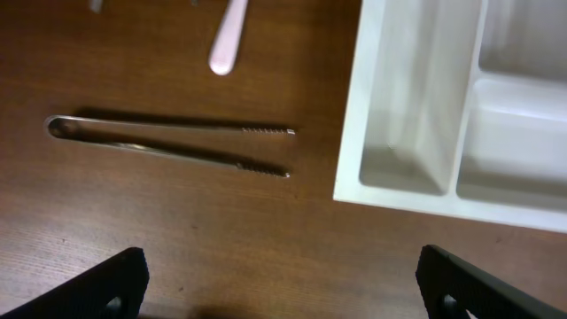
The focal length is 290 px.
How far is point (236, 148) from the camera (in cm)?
27.4
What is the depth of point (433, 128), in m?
0.253
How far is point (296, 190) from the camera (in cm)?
27.5
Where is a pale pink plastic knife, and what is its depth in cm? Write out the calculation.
Location: (225, 45)
Endpoints: (217, 33), (239, 39)
Size in pixels = √((239 − 217)² + (39 − 33)²) = 23 px
Actual size ≈ 2.2 cm
Depth = focal length × actual size / size in pixels = 290 × 2.2 / 23 = 27.7 cm
